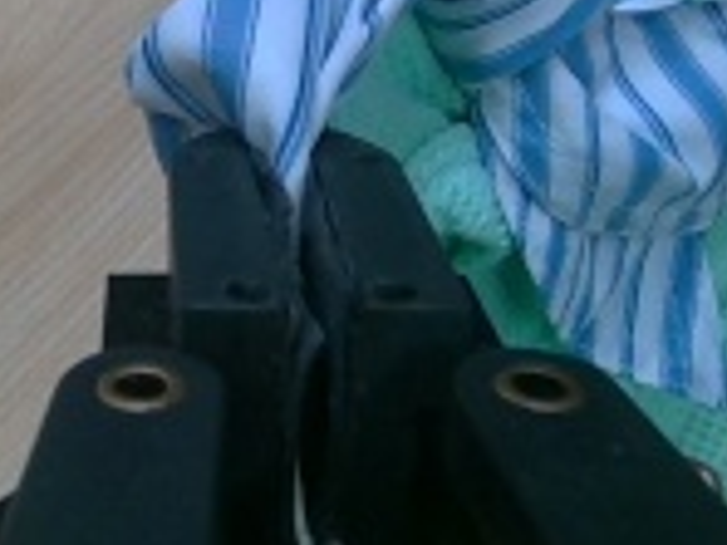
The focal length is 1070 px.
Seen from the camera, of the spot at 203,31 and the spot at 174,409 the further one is the spot at 203,31.
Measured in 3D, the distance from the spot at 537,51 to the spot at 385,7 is 3.6 cm.
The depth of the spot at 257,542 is 8.0 cm.
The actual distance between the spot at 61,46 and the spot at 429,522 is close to 19.8 cm.
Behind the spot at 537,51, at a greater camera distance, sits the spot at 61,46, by 12.5 cm.
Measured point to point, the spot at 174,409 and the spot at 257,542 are 1.7 cm apart.
